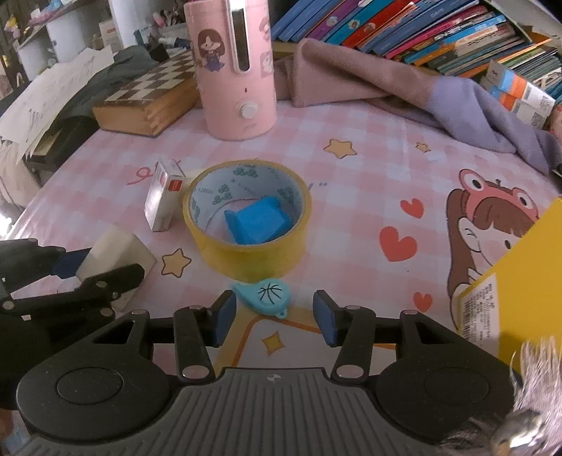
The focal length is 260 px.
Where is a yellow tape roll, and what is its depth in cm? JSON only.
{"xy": [246, 256], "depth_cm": 16.0}
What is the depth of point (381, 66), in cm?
27.9
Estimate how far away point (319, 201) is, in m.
0.227
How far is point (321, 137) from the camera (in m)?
0.282
